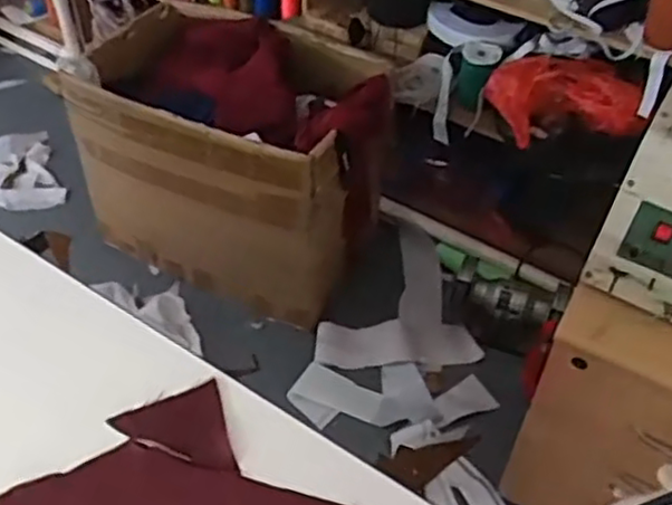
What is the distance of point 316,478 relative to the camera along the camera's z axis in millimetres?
592

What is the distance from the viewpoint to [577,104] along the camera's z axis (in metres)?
1.58

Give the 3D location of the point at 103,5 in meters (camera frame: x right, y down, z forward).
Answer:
(-0.724, -0.769, 2.281)

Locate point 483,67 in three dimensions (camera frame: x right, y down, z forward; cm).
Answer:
(34.1, -42.7, 170.8)

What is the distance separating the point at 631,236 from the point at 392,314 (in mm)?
852

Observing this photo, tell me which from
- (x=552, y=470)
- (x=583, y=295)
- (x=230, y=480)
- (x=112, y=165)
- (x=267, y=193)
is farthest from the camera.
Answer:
(x=112, y=165)

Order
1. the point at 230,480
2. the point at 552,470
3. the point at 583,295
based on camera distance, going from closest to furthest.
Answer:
the point at 230,480, the point at 583,295, the point at 552,470

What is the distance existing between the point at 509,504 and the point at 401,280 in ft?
2.02

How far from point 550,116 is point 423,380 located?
0.65 m

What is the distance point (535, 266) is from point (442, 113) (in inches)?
17.67

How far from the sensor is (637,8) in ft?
4.71

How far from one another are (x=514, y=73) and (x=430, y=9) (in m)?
0.27

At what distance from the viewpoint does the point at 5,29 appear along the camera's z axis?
2551mm

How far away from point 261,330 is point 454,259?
0.53 meters

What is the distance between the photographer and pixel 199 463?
59.4 cm

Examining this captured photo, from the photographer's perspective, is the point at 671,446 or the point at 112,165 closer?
the point at 671,446

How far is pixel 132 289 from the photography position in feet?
6.22

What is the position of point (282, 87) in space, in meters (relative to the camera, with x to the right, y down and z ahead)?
(-0.119, -0.371, 1.664)

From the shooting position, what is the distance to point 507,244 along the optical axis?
6.377 feet

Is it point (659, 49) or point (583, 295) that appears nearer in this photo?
point (583, 295)

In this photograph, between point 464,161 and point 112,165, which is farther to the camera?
point 464,161

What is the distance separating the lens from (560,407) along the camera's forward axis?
1.20 m

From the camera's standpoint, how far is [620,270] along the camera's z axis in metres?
1.08
